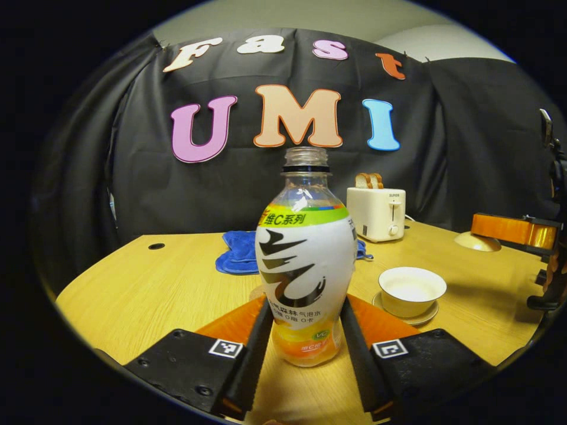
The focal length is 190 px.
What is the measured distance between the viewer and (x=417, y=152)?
0.66 meters

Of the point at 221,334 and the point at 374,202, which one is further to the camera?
the point at 374,202

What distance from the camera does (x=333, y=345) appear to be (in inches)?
4.76

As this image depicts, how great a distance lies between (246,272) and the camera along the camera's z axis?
334 mm

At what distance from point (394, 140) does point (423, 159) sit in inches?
7.09

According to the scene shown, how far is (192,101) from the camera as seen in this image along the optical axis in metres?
0.61

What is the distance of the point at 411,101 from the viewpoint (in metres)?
0.62

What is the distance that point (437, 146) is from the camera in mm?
623

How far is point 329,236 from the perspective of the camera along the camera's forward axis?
0.09 metres

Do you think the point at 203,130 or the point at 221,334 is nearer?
the point at 221,334

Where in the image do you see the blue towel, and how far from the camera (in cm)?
[234,252], 39.9 cm

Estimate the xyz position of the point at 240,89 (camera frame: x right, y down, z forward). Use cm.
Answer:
(-20.9, -59.9, 64.0)

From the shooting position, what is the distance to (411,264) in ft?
1.02

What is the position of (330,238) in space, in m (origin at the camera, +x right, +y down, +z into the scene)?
(0.023, 0.015, 0.090)

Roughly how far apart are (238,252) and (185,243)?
24.3 cm

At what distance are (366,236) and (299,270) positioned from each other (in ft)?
1.56

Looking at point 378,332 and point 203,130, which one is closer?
point 378,332

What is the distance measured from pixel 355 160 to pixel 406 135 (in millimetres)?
311
